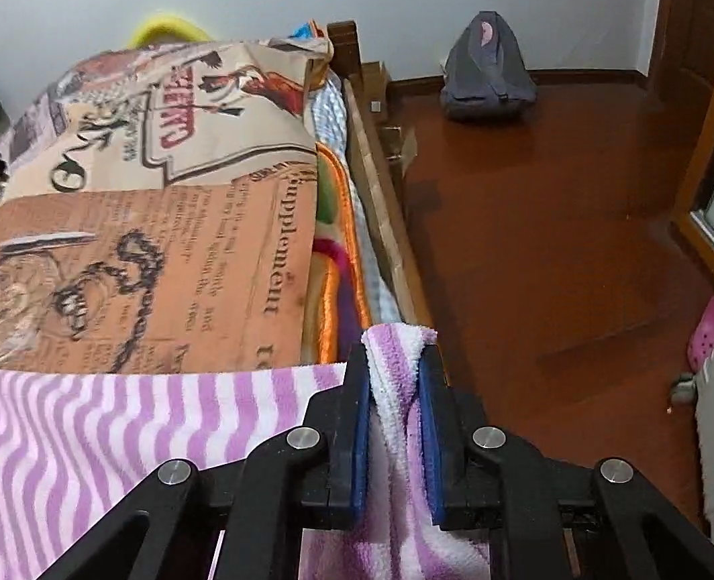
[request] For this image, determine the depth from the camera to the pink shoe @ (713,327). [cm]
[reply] 62.0
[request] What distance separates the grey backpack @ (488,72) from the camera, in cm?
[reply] 124.1
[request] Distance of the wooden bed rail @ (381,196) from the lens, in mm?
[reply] 531
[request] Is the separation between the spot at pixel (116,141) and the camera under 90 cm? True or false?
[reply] True
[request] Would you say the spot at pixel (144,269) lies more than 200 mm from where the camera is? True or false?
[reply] True
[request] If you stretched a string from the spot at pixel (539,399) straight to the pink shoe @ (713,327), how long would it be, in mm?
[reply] 426
